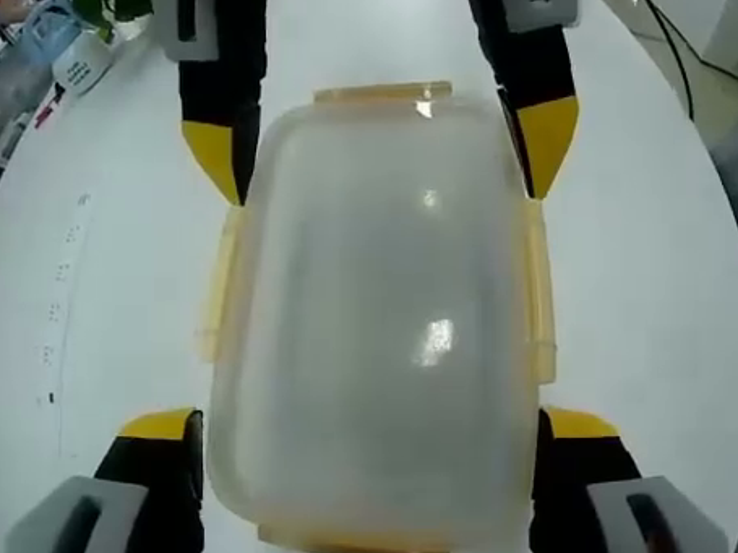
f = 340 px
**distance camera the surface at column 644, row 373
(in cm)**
The camera is 13.8 centimeters from the surface at column 644, row 373.

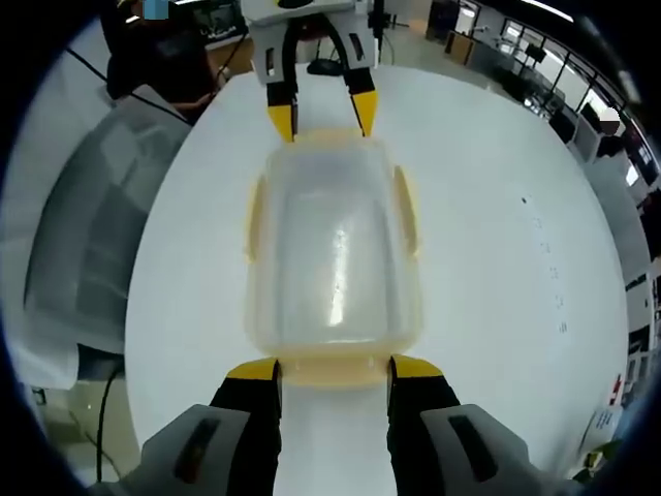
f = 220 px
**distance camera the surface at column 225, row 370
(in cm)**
The camera is 16.9 centimeters from the surface at column 225, row 370.

